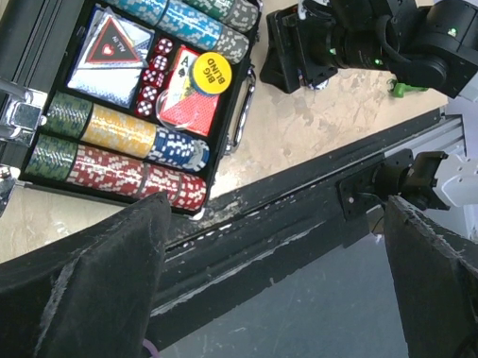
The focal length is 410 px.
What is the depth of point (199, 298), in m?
0.51
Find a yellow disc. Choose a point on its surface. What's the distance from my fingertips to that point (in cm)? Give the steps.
Where the fingertips would meet: at (277, 201), depth ~ 14.8 cm
Yellow disc: at (211, 67), depth ~ 48.5 cm
Forward = object depth - fingertip depth = 48.5 - 14.8 = 33.7 cm
Right of the fingertips ~ -9.7 cm
Down from the fingertips ~ -10.5 cm
Straight-line distance = sqrt(forward**2 + right**2 + down**2) = sqrt(33.7**2 + (-9.7)**2 + (-10.5)**2) = 36.6 cm
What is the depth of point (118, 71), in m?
0.42
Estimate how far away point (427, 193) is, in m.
0.60
